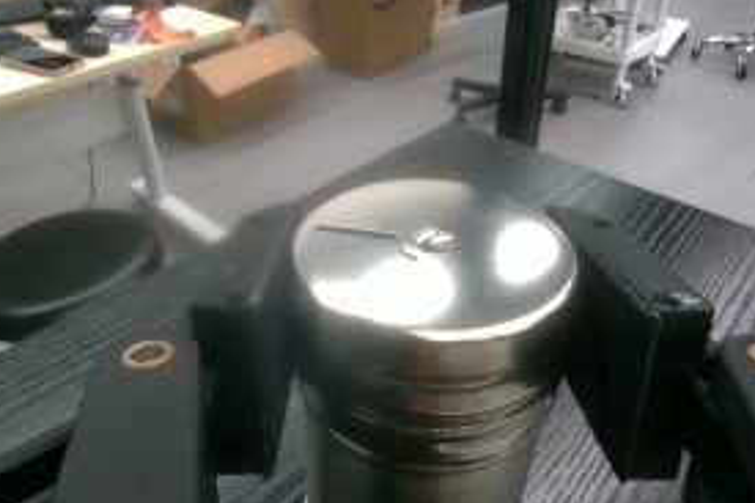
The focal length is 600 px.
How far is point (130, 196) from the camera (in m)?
1.871
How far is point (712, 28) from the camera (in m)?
3.086
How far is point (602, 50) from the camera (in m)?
2.377
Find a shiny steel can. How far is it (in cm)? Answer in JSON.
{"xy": [426, 355], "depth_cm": 6.4}
